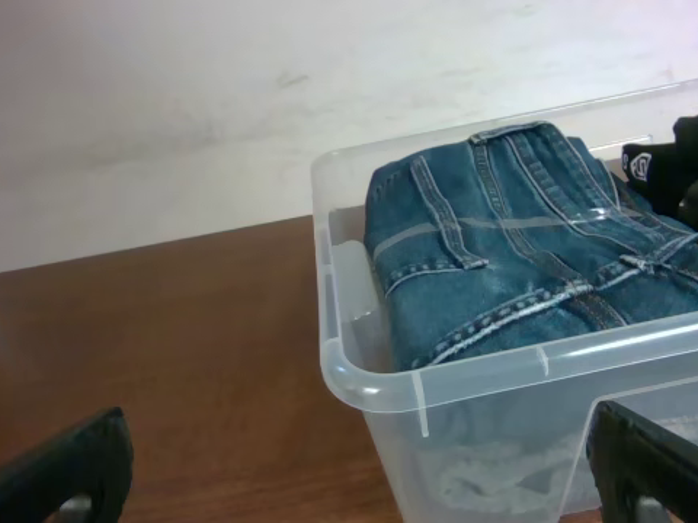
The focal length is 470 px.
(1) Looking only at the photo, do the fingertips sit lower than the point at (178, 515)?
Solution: No.
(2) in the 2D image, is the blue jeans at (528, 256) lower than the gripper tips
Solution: No.
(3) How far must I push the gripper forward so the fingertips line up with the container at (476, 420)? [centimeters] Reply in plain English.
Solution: Looking down the gripper's axis, the fingertips are behind the container at (476, 420) by 8.7 cm.
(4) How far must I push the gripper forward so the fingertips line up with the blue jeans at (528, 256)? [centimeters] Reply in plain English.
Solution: Looking down the gripper's axis, the fingertips are behind the blue jeans at (528, 256) by 16.4 cm.
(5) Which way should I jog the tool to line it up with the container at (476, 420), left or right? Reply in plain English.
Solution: Relative to the end effector, the container at (476, 420) falls on the right.
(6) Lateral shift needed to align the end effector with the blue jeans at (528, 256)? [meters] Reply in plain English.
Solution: The left-right offset of the blue jeans at (528, 256) with respect to the end effector is 0.091 m right.
